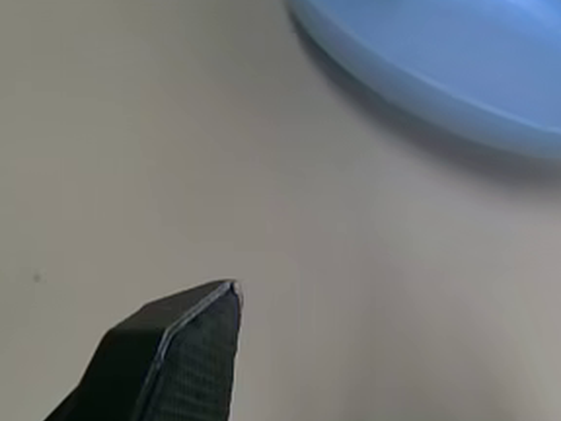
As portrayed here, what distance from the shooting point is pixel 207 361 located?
0.287ft

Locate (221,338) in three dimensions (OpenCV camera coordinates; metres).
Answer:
(-0.007, 0.016, 0.095)

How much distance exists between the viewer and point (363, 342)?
0.26 m

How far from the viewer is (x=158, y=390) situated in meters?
0.07

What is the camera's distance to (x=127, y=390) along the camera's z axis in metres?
0.07

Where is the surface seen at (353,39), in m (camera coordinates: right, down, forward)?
(0.030, -0.069, 0.314)

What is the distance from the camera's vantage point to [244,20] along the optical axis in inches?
13.50

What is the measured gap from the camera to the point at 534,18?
0.42 m

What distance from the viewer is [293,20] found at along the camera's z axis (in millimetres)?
356

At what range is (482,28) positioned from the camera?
40.7cm

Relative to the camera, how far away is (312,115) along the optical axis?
12.48 inches

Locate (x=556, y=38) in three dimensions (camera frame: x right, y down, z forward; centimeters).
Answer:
(15.4, -9.6, 42.0)
